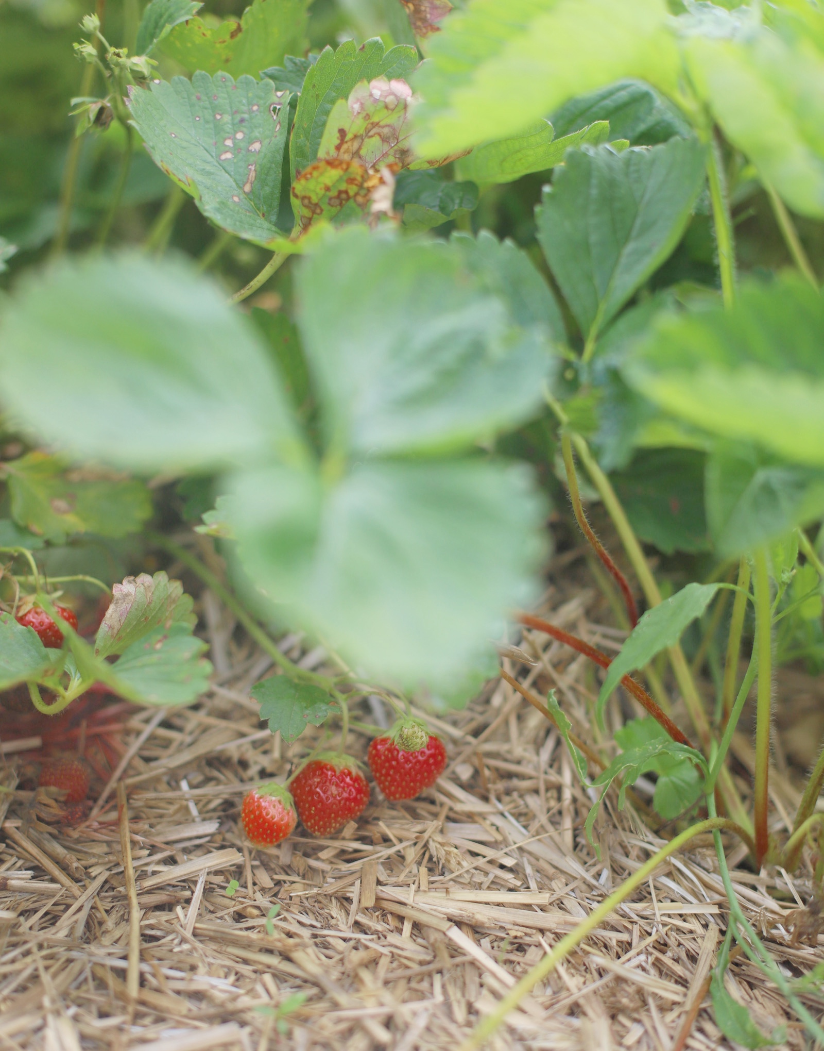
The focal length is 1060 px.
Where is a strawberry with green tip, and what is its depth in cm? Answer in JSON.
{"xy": [406, 760], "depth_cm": 36.0}
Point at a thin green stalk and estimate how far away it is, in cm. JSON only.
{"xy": [762, 699], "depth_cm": 33.5}
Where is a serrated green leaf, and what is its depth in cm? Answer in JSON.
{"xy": [394, 558], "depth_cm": 22.7}
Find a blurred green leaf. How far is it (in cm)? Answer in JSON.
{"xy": [413, 347], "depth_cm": 24.8}
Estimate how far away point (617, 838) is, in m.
0.371
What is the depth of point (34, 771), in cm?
37.9
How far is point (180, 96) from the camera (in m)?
0.350
